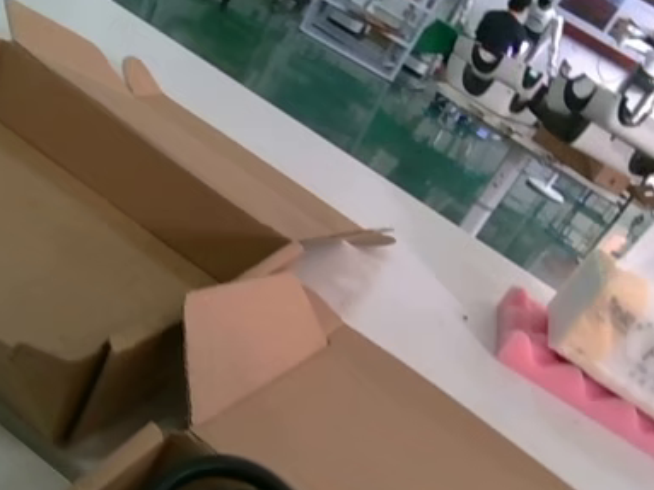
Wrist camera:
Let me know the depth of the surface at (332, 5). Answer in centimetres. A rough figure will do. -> 611
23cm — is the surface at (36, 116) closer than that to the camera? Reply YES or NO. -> NO
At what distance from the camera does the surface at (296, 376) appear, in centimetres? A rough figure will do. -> 32
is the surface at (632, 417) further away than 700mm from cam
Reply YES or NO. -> NO
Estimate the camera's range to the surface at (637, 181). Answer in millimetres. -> 1816
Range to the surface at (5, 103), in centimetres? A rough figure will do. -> 44
